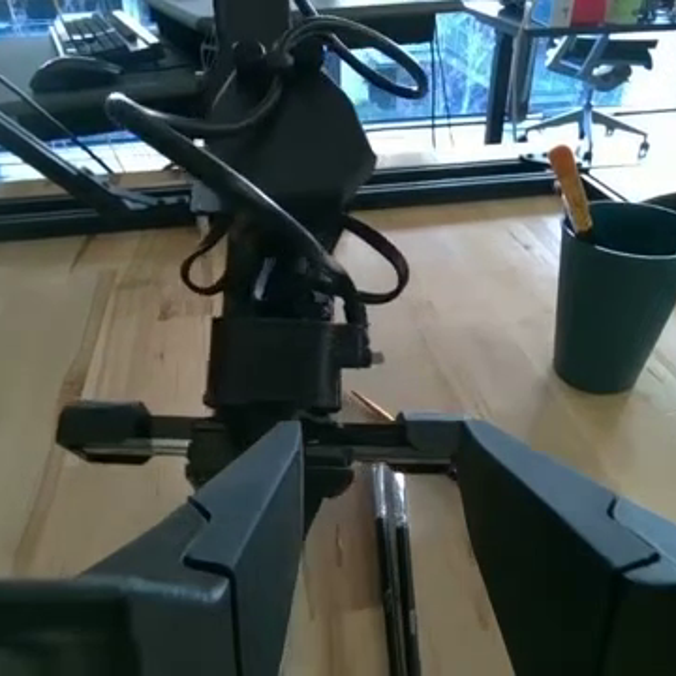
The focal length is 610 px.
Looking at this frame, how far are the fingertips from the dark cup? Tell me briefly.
Approximately 28.0 centimetres.
